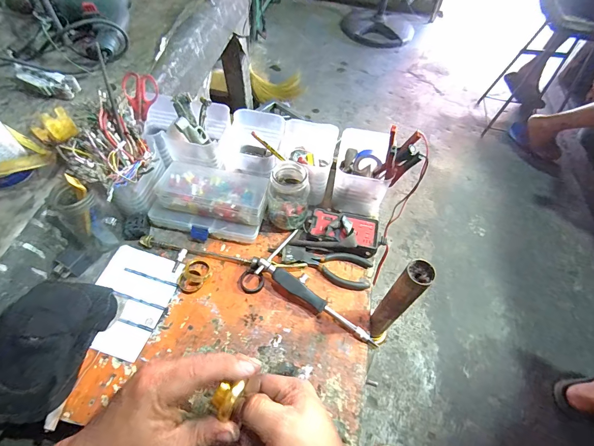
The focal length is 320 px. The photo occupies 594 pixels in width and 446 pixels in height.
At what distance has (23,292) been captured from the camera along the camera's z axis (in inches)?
15.85

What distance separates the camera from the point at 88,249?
46.8 centimetres

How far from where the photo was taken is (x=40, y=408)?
0.349 meters

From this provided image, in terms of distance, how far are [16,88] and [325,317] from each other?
0.657 metres

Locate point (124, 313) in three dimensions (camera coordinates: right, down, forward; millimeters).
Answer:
(-232, 122, 428)

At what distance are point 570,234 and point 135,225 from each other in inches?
55.15

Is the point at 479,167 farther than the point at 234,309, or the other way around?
the point at 479,167

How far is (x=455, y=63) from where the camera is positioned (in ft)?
5.766

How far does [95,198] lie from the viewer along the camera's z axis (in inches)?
16.60

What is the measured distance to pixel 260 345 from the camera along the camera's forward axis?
1.358 feet

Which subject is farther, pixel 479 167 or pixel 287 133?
pixel 479 167

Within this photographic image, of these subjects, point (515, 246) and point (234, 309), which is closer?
point (234, 309)

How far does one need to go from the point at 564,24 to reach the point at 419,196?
0.687m

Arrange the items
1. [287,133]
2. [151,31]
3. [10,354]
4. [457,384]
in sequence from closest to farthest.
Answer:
1. [10,354]
2. [287,133]
3. [151,31]
4. [457,384]

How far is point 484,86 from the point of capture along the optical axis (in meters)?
1.647

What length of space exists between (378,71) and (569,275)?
124.6cm

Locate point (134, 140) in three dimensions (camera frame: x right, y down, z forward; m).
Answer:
(-0.245, -0.124, 0.478)

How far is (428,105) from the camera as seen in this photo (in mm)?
1528

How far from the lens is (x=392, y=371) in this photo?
0.854 m

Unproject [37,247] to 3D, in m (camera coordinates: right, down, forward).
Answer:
(-0.343, 0.033, 0.420)

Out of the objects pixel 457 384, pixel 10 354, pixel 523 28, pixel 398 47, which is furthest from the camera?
pixel 523 28

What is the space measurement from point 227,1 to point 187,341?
85.5 centimetres

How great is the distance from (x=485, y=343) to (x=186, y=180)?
0.927 metres
